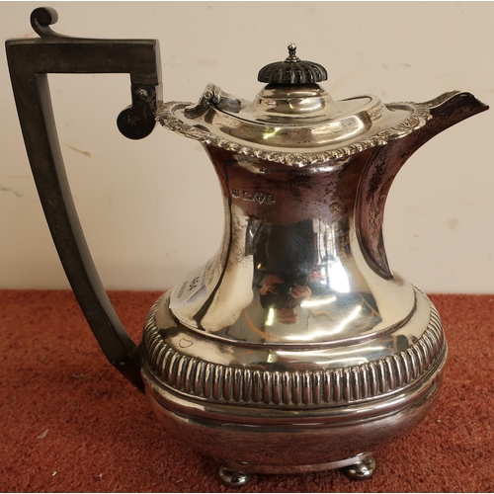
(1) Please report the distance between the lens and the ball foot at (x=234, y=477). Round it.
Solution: Around 18 inches
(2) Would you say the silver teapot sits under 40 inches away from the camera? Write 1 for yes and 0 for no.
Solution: 1
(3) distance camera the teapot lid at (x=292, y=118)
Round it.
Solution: Around 17 inches
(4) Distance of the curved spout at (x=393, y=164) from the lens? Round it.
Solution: Around 17 inches
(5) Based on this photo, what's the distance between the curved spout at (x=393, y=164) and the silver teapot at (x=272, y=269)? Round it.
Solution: Around 3 inches
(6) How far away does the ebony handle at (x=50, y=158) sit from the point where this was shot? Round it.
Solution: Around 17 inches
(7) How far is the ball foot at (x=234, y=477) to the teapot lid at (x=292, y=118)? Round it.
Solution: Around 7 inches
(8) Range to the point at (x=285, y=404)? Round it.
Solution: Around 16 inches
